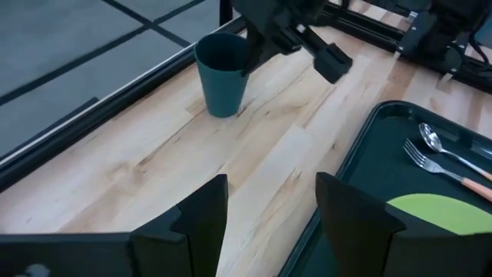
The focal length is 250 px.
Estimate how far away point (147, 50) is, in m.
1.820
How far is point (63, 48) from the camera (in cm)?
175.6
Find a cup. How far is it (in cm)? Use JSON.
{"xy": [224, 74], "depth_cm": 32.0}
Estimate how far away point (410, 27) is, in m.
0.583
